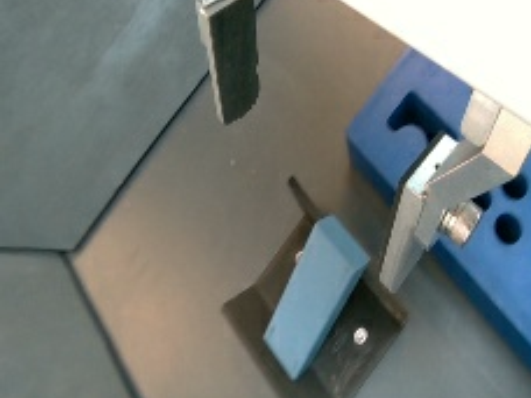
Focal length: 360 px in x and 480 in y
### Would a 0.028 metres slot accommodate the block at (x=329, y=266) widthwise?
No

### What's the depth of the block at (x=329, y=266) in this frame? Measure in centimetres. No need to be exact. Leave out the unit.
26

